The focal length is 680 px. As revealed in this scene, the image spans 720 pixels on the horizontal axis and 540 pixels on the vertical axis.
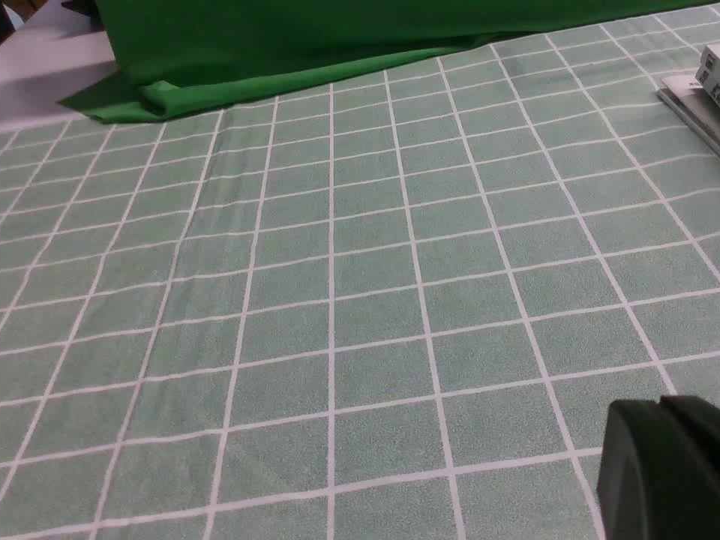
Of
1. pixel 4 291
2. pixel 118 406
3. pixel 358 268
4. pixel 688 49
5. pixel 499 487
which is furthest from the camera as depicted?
pixel 688 49

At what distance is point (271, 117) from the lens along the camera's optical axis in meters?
0.61

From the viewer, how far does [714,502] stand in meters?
0.08

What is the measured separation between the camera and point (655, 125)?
0.46m

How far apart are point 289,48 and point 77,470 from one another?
0.44 metres

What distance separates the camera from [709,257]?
0.35m

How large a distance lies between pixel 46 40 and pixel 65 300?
62.6cm

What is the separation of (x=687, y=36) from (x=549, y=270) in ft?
1.05

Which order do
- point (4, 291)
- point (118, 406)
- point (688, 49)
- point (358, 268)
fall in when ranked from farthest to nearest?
point (688, 49) → point (4, 291) → point (358, 268) → point (118, 406)

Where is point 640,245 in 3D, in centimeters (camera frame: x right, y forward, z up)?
(15.4, 36.6, 1.3)

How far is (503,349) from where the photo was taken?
1.074 ft

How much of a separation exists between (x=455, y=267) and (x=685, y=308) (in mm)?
123

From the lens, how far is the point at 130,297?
1.383ft

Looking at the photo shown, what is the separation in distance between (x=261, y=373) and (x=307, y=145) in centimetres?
25.2

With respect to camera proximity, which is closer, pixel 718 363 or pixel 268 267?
pixel 718 363

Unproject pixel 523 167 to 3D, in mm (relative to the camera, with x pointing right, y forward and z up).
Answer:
(111, 455, 70)

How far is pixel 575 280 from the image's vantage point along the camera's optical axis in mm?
355

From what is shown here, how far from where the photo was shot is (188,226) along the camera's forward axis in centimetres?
47.9

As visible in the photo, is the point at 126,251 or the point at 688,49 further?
the point at 688,49

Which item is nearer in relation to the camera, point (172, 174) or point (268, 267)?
point (268, 267)

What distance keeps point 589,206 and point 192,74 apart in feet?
1.33

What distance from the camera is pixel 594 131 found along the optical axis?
472 millimetres

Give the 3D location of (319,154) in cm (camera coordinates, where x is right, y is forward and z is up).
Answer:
(-3.2, 53.3, 9.1)
